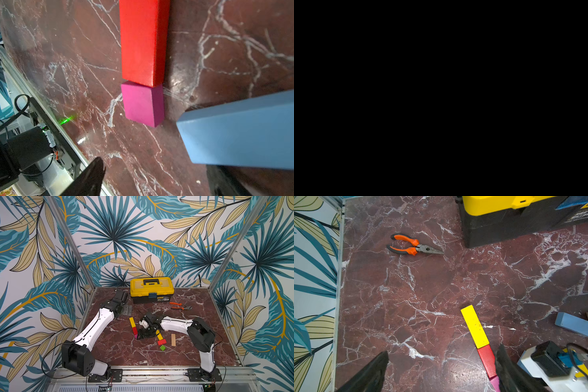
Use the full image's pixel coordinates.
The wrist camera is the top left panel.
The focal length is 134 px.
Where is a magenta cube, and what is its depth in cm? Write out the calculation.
Pixel: (142, 104)
Edge pixels: (123, 104), (164, 104)
Size in pixels = 164 − 123 = 41 px
Real size ≈ 3.3 cm
Depth = focal length × real size ÷ size in pixels = 134 × 3.3 ÷ 41 = 10.8 cm
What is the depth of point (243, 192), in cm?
6.4
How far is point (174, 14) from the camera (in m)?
0.082
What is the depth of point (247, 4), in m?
0.062
